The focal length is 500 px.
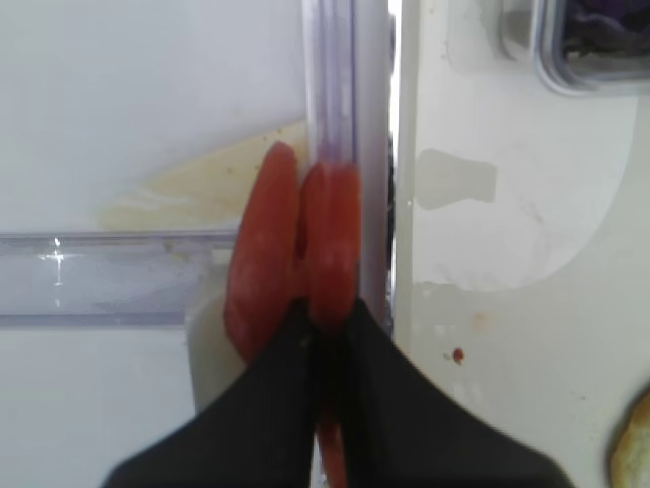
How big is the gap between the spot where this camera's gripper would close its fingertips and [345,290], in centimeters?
2.1

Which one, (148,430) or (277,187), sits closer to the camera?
(277,187)

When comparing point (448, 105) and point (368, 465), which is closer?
point (368, 465)

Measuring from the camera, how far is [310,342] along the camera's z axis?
3.72 inches

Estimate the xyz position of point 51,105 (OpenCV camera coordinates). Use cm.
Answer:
(-8.5, -3.5, 15.5)

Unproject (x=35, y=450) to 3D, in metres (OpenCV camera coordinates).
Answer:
(-0.115, 0.091, 0.198)

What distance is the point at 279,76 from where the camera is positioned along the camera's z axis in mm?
150

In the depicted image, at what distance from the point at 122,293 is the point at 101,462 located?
0.076 meters

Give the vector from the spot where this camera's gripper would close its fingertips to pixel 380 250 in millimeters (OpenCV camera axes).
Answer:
(17, -18, 43)

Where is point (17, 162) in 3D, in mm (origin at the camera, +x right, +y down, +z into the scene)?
(-99, -19, 161)

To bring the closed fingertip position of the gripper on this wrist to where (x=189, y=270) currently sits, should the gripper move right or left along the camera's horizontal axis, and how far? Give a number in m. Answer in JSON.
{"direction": "left", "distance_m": 0.048}

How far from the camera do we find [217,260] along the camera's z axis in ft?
0.553

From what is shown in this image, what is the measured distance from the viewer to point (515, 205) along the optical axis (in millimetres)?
158

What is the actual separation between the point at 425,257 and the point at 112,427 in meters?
0.136

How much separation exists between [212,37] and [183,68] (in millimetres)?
13

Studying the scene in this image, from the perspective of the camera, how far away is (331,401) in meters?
0.113

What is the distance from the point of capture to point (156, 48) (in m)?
0.149

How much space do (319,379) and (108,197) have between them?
0.323 feet

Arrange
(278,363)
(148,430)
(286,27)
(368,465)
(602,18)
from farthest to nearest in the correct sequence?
(148,430) → (286,27) → (602,18) → (278,363) → (368,465)

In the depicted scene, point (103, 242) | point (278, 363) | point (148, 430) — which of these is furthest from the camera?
point (148, 430)

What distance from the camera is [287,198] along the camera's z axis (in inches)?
4.60

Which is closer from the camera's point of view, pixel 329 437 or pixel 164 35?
pixel 329 437

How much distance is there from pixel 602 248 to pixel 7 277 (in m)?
0.200

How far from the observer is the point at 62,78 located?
15.2 cm

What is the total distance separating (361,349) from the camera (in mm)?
91

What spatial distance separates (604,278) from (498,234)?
0.038m

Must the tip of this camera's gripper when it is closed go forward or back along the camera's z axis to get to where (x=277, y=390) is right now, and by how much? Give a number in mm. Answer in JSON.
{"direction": "back", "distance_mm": 44}
